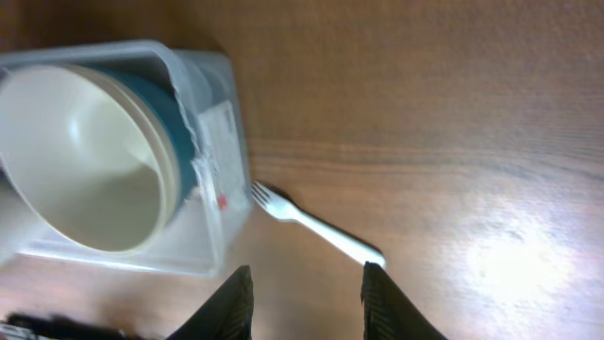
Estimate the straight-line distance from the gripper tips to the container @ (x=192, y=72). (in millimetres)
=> 165 millimetres
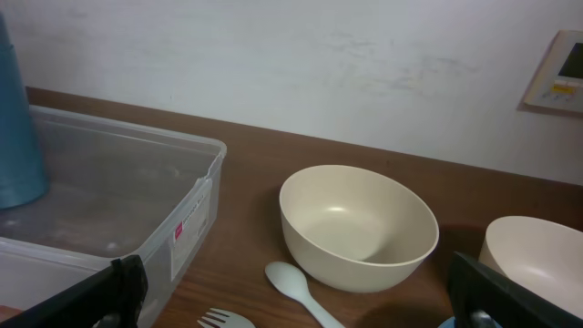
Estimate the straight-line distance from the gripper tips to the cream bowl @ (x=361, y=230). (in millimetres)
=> 300 millimetres
